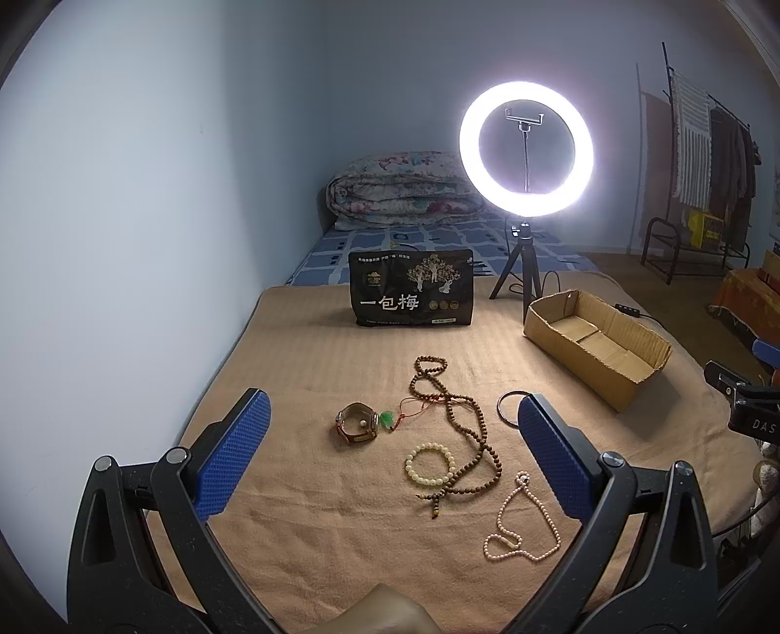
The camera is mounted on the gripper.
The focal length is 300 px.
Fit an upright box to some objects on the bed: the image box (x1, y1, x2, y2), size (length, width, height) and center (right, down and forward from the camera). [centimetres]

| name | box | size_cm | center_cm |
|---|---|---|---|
| brown bracelet | [335, 402, 379, 443] | [5.5, 5.3, 1.6] | [-4.4, 14.1, 38.2] |

